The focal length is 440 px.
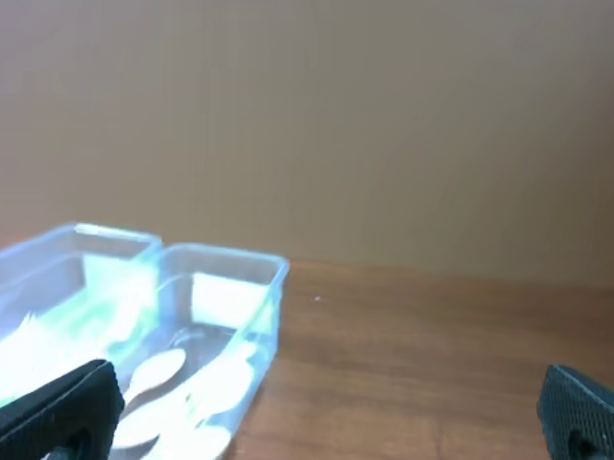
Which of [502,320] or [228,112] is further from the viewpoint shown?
[228,112]

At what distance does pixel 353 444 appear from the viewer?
1.141 ft

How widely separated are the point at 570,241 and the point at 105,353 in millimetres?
591

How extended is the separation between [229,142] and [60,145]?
0.257 m

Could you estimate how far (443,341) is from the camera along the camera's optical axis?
1.573 feet

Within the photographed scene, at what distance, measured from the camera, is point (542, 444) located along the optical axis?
0.348 metres

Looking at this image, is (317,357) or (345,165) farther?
(345,165)

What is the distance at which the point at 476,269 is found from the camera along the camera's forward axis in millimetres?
625

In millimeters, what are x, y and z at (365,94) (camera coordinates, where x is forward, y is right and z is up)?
(555, 77, 176)

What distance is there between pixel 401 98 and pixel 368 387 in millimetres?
354

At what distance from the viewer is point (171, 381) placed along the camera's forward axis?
0.402 m

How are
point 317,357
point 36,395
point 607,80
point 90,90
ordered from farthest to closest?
point 90,90 > point 607,80 > point 317,357 > point 36,395

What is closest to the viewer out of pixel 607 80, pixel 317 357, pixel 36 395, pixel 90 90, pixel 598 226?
pixel 36 395

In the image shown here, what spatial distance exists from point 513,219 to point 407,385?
308mm

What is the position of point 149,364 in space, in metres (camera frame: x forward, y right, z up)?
(0.423, -0.150, -0.128)

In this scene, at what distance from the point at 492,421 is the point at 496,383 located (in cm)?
5.6

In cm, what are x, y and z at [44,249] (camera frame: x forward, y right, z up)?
(46.7, -27.4, -2.0)

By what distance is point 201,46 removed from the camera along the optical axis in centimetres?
56.3

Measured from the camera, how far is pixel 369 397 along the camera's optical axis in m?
0.397

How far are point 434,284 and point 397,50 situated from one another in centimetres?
31.6

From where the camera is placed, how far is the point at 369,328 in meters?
0.501

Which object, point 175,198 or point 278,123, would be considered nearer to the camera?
point 278,123

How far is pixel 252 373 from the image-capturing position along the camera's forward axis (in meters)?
0.395
